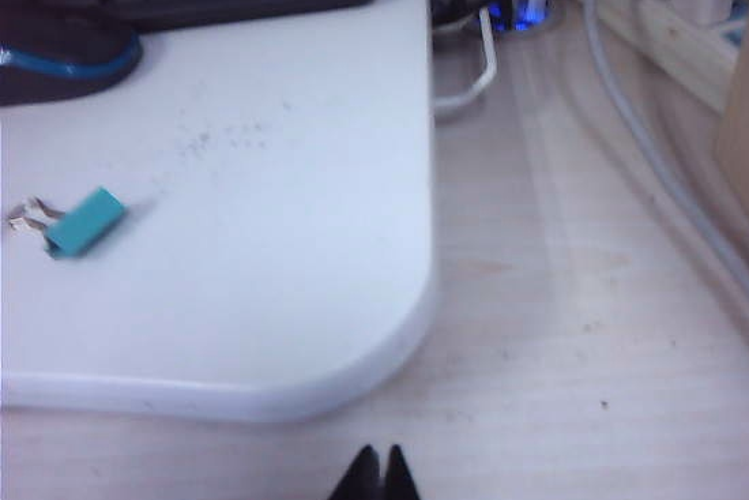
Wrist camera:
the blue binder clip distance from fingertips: 17.2 cm
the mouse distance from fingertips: 28.0 cm
